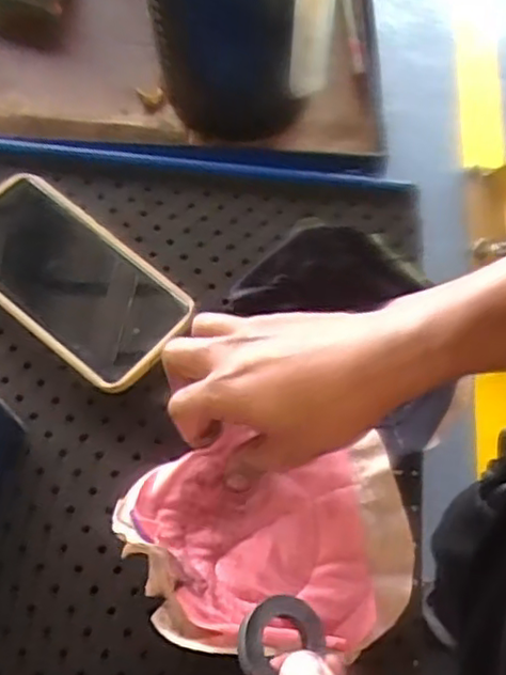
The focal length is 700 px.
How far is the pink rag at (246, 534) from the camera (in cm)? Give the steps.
Edge pixels: (115, 536), (412, 536)
Physical size ≈ 17.0 cm
Size in pixels = 412 - 115 = 297 px
Distance = focal length × physical size / size in pixels = 700 × 17.0 / 297 = 40.1 cm
